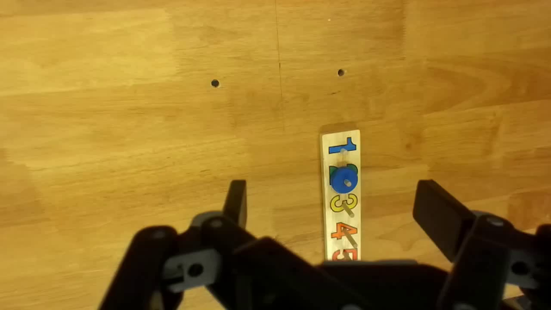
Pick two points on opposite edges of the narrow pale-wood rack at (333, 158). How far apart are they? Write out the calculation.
Actual size ≈ 5.7 cm
Edge pixels: (322, 195), (360, 194)
Size in the image = √((360 - 322)² + (195 - 194)²) = 38 px
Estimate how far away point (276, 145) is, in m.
0.42
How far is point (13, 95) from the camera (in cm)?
35.3
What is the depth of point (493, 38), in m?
0.44
